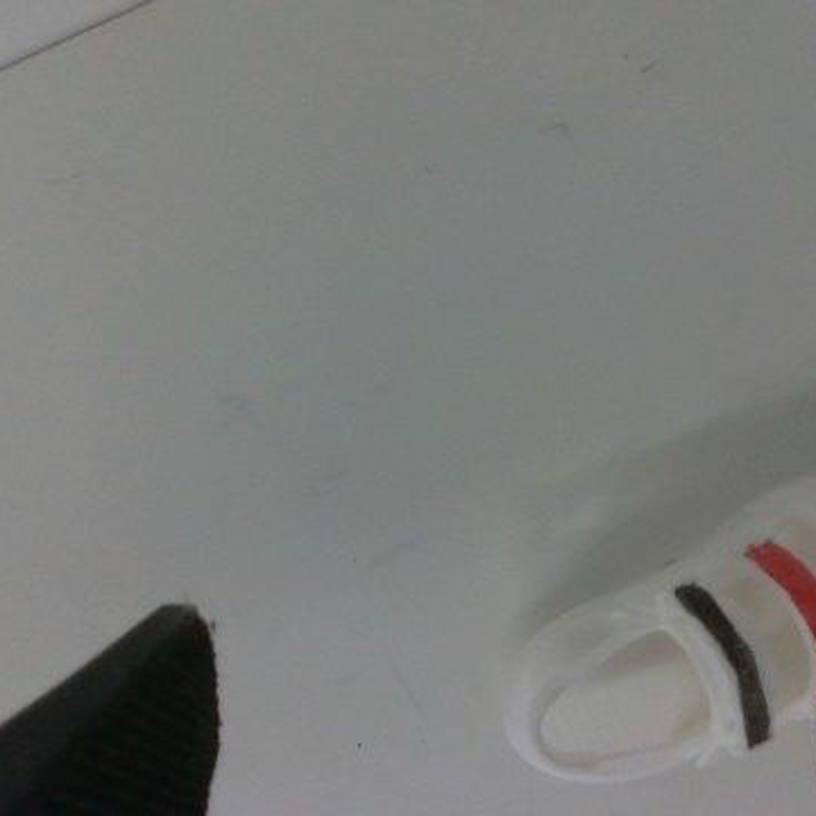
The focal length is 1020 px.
Are you pointing at the shoe at (760, 635) closely enough that the miss is under 2 in?
no

